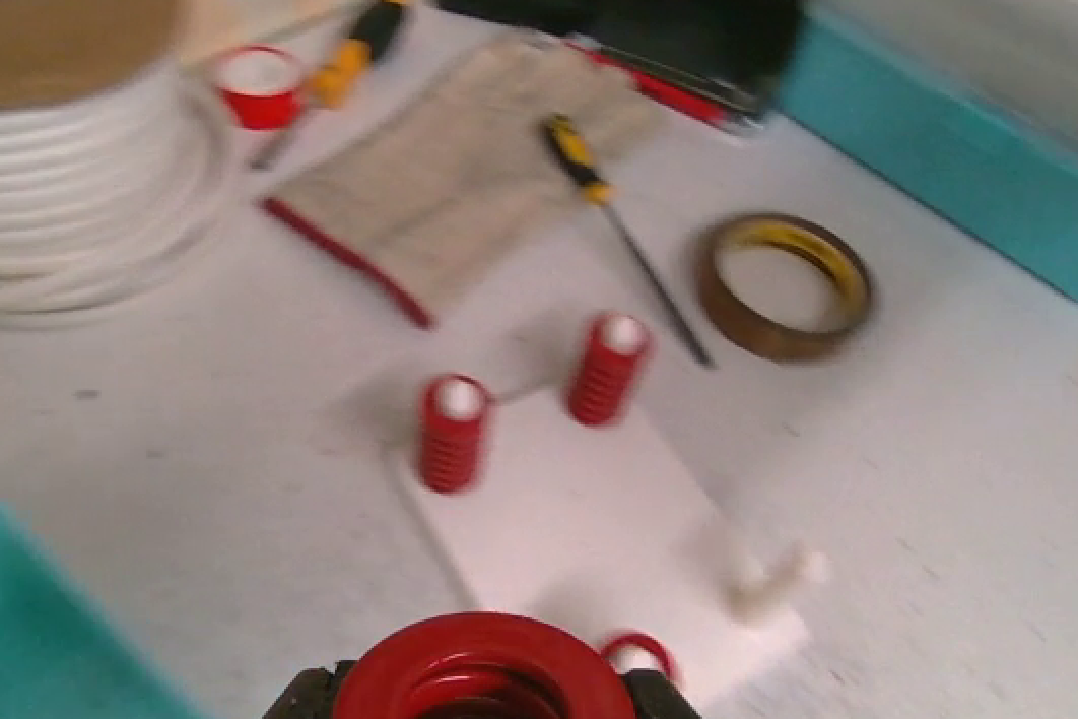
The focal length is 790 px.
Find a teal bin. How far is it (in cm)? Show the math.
Pixel: (973, 163)
Edges: (932, 207), (993, 108)
Apparent span = sqrt((993 - 932)^2 + (207 - 108)^2) = 116 px
True span: about 6.6 cm
Distance from the camera = focal length * true span / apparent span = 790 * 6.6 / 116 = 44.9 cm
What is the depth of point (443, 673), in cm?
8.7
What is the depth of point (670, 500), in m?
0.363
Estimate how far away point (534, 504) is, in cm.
35.3
